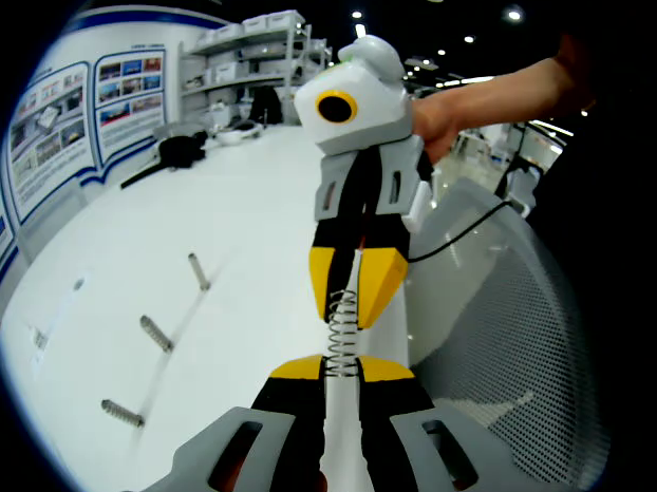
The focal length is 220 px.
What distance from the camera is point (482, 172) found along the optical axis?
357.5 cm

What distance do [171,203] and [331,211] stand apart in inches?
20.65

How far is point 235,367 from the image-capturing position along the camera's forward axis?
0.627 feet

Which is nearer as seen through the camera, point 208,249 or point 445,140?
point 445,140

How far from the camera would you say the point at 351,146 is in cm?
15.2

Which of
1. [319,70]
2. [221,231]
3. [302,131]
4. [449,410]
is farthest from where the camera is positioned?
[319,70]

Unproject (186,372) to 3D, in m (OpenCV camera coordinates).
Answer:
(-0.153, 0.133, 0.176)

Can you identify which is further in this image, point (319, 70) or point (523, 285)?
point (319, 70)

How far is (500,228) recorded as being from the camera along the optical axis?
0.205 m

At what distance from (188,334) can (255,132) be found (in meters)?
1.107

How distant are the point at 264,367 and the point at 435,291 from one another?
0.732 feet

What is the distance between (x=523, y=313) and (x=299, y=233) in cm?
34.3

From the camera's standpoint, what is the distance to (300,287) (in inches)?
11.28

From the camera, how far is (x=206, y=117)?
2020mm

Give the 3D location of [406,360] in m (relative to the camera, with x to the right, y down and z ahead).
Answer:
(0.082, 0.122, 0.207)

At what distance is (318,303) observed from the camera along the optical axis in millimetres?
137

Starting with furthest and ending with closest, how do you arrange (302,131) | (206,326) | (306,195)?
1. (302,131)
2. (306,195)
3. (206,326)

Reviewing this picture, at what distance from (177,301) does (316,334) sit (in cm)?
19.3

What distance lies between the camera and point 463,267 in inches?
9.43

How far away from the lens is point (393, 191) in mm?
132

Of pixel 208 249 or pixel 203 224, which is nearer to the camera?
pixel 208 249

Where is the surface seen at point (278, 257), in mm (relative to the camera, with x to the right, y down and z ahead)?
(-75, 16, 331)

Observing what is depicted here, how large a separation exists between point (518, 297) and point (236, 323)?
30.7cm
